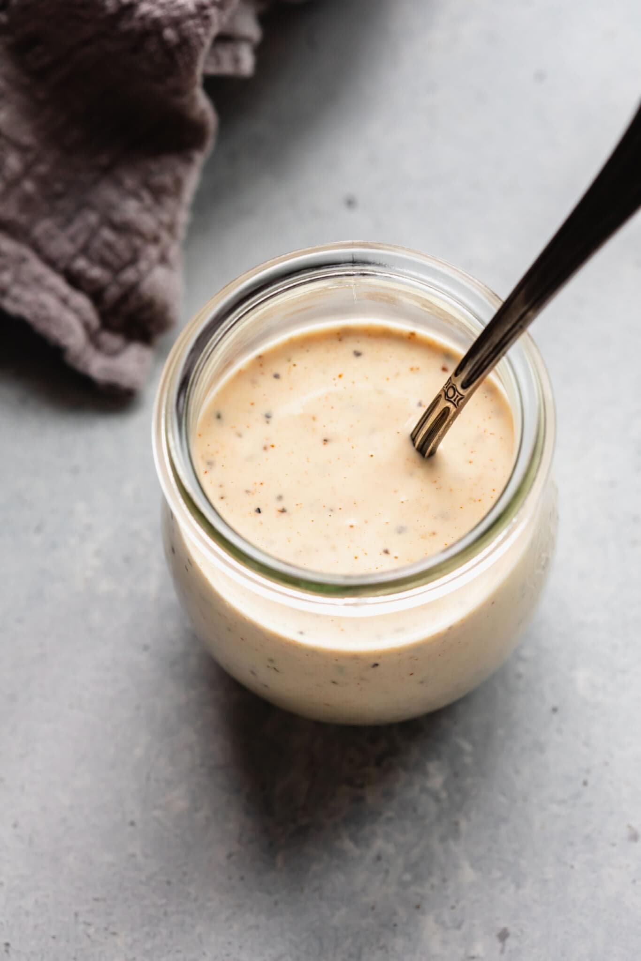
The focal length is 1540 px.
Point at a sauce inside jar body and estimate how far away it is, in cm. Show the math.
Position in the image: (348, 452)
Edge pixels: (192, 440), (512, 461)
Apparent span = √((512 - 192)² + (461 - 440)²) = 321 px
Actual span ≈ 6.4 cm
Distance from the camera = focal length × actual span / apparent span = 1540 × 6.4 / 321 = 30.7 cm
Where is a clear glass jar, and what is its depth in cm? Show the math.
Position in the image: (368, 612)
Edge pixels: (322, 247), (379, 720)
Apparent span = √((379 - 322)² + (720 - 247)²) = 476 px
Actual span ≈ 9.2 cm
Distance from the camera = focal length × actual span / apparent span = 1540 × 9.2 / 476 = 29.8 cm
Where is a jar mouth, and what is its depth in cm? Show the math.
Position in the image: (291, 283)
Edge pixels: (156, 418), (551, 398)
Apparent span = √((551 - 156)² + (418 - 398)²) = 396 px
Actual span ≈ 7.5 cm
Distance from the camera = focal length × actual span / apparent span = 1540 × 7.5 / 396 = 29.2 cm
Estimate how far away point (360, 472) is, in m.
0.30
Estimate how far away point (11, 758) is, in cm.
34.6
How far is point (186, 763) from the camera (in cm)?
34.4
